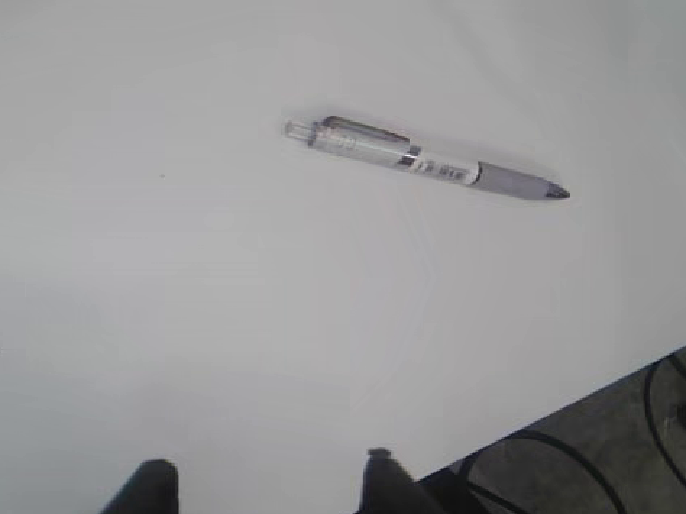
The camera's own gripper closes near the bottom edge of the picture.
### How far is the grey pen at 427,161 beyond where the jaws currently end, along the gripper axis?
9.2 in

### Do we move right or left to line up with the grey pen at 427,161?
right

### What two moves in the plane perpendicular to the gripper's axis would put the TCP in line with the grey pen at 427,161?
2.9 in right / 1.0 in up

